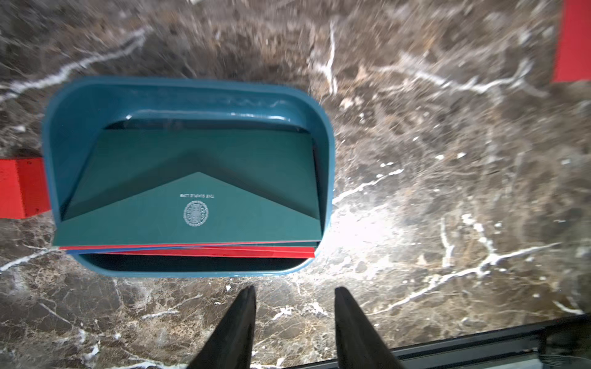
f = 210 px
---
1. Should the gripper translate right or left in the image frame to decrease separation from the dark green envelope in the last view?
left
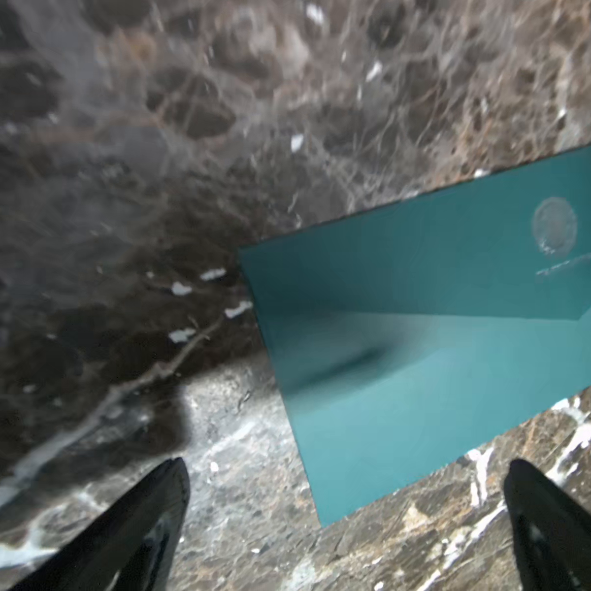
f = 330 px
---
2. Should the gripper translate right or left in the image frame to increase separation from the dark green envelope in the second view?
left
